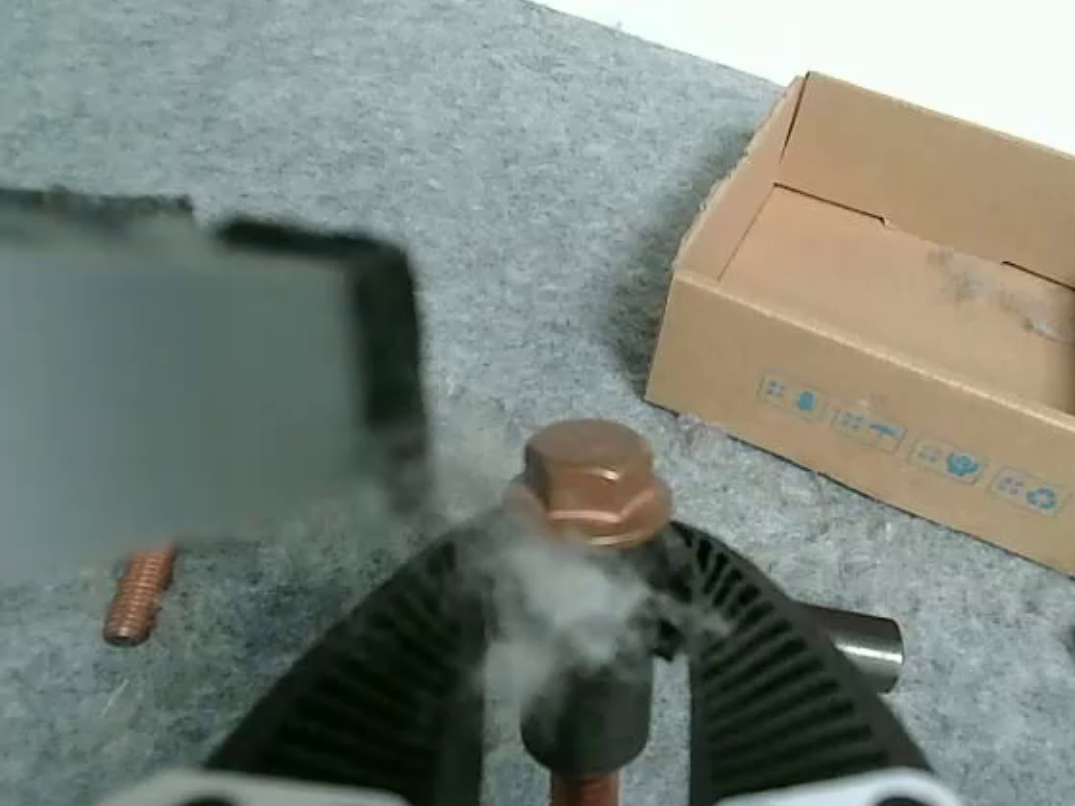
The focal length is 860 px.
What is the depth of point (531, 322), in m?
0.291
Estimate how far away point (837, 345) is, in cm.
22.7
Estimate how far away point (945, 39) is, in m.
0.415
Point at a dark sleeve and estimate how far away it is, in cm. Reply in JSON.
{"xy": [587, 712], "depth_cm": 10.7}
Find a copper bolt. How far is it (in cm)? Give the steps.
Pixel: (593, 481)
Endpoints: (564, 421), (627, 547)
Span in the image = √((627 − 564)² + (547 − 421)²) = 141 px
Actual span ≈ 1.7 cm
Distance from the camera = focal length × actual span / span in the image = 860 × 1.7 / 141 = 10.4 cm
